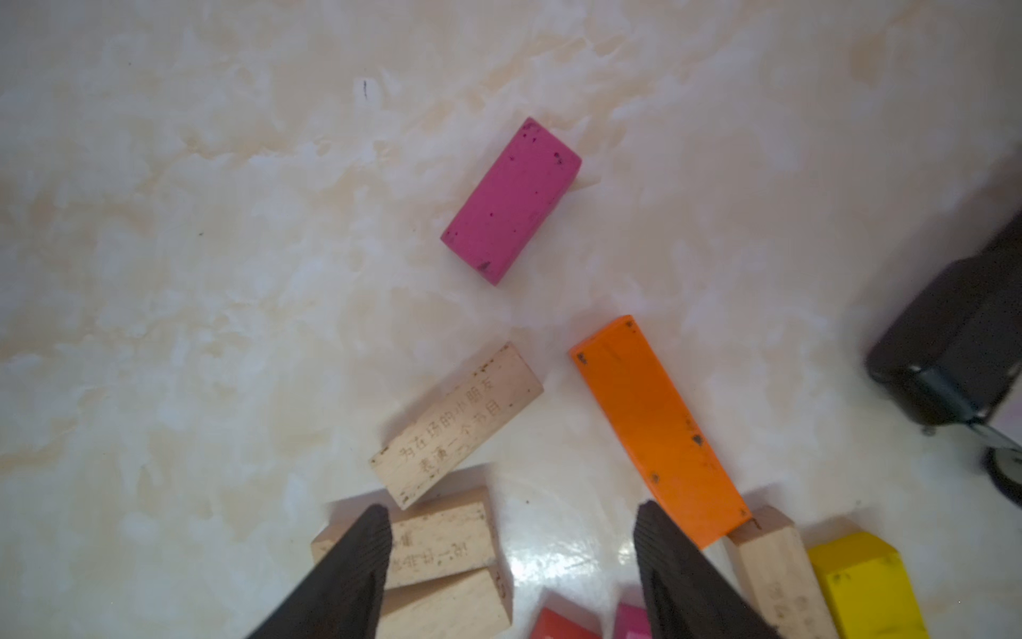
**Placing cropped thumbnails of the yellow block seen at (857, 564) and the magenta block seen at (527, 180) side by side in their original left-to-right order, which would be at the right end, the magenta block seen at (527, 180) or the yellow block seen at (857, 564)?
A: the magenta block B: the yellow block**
B: the yellow block

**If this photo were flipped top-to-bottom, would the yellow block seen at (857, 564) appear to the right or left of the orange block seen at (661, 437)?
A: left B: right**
B: right

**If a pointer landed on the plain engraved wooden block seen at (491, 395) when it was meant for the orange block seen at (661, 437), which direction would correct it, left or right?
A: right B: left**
A: right

